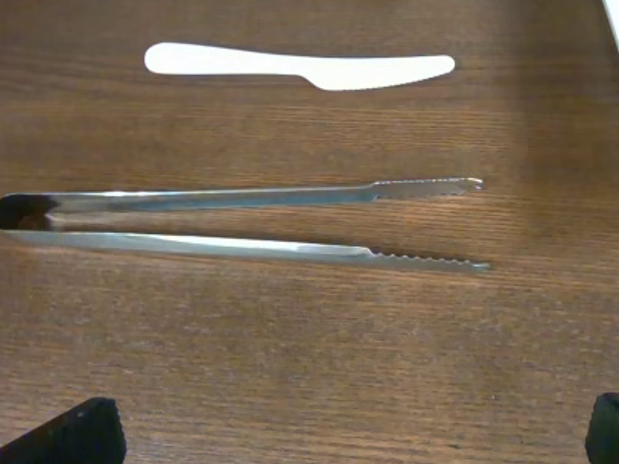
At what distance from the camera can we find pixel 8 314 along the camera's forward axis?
0.237 m

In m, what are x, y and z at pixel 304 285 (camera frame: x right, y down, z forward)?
(-0.001, 0.023, 0.214)

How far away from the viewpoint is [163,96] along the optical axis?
286 millimetres

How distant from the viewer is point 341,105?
0.848ft

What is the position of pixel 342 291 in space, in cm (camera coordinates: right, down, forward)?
(1.5, 2.5, 20.9)

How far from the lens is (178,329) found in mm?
216

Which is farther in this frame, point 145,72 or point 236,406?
point 145,72

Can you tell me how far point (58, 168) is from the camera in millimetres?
275

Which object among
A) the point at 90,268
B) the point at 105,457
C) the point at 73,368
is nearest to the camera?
the point at 105,457

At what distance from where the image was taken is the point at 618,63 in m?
0.239

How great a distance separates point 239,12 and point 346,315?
0.674 ft

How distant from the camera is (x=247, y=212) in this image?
23.8cm

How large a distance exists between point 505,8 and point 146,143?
211mm

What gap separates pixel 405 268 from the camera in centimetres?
20.9

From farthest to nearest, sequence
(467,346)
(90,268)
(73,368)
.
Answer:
(90,268) > (73,368) > (467,346)

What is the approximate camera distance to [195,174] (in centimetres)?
25.5

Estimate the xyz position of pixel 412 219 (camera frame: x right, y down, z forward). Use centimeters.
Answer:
(4.7, -0.5, 21.9)

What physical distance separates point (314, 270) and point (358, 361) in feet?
0.148

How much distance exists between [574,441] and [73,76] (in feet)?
1.048

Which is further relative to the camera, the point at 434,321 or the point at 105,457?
the point at 434,321

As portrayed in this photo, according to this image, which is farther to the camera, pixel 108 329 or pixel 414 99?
pixel 414 99

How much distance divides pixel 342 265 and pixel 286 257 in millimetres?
26

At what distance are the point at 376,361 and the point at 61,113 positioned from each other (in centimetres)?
22.7
